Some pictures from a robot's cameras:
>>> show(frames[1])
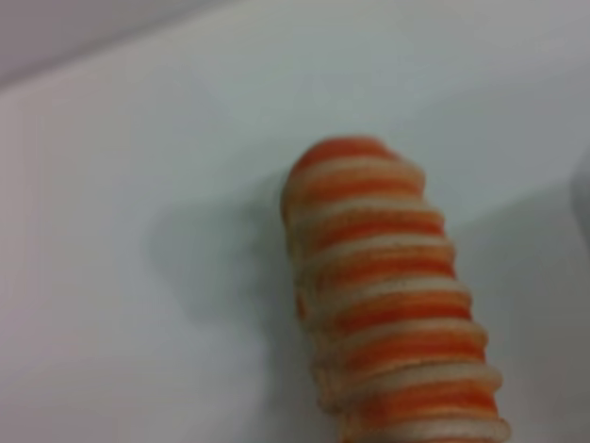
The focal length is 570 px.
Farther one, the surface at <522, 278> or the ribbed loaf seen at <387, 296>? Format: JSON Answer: {"value": "surface at <522, 278>"}
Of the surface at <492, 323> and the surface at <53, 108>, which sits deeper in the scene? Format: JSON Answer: {"value": "surface at <53, 108>"}
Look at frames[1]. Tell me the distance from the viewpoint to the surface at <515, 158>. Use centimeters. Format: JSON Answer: {"value_cm": 25.8}
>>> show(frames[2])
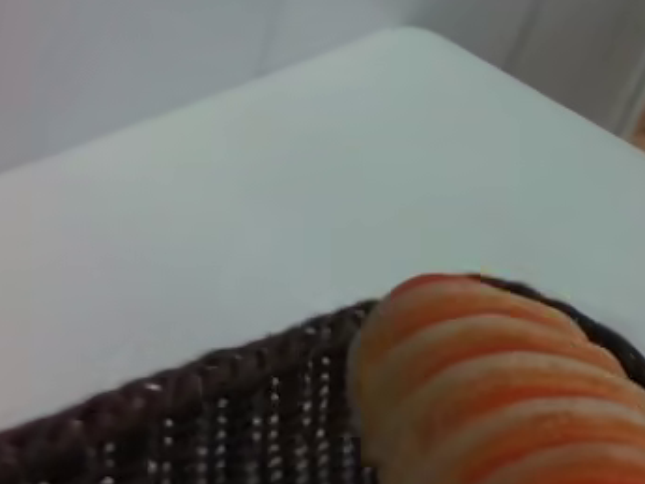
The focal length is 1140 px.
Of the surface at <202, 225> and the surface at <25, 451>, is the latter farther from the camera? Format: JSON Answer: {"value": false}
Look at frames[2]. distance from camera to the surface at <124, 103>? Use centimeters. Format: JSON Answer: {"value_cm": 59.7}
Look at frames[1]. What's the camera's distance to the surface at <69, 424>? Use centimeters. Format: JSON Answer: {"value_cm": 21.9}
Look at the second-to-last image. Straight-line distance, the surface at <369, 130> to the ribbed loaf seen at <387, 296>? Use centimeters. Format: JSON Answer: {"value_cm": 10.2}
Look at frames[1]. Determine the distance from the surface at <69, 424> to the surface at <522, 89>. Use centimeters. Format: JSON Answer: {"value_cm": 24.2}
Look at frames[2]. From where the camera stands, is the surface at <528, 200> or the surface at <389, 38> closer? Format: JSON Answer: {"value": "surface at <528, 200>"}
